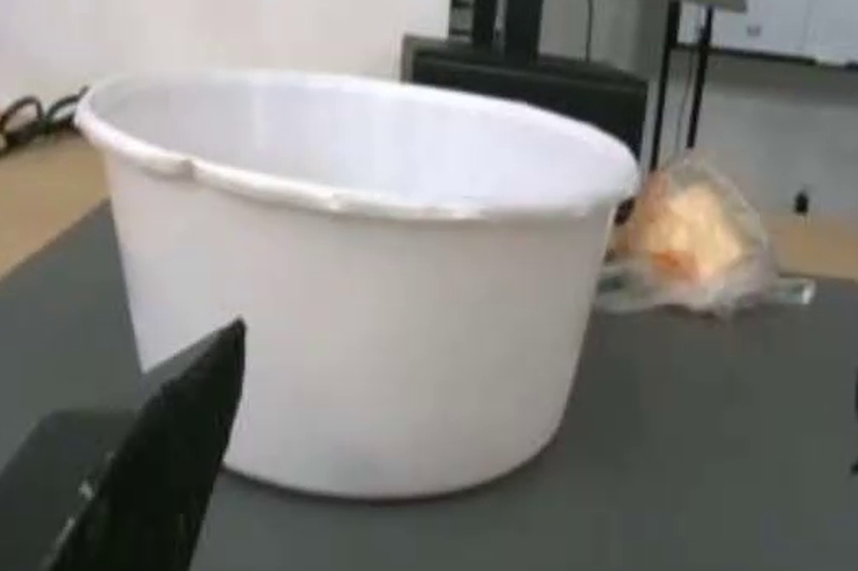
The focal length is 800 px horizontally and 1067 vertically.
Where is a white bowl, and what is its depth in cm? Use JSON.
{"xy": [357, 270], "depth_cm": 24.9}
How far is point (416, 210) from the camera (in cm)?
23.9
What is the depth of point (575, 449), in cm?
34.7
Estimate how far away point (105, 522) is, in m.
0.09
